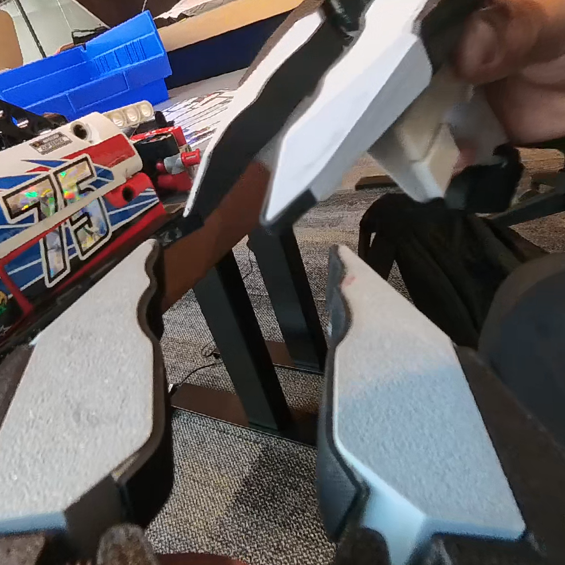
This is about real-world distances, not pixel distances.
Please compute the straight-line distance between the point at column 517, row 339 and the point at column 490, row 146.
15.1cm.

Range to the point at column 490, row 146?
19.4cm.

Which one is closer up, the point at column 184, row 6 or the point at column 316, row 357?
The point at column 184, row 6.

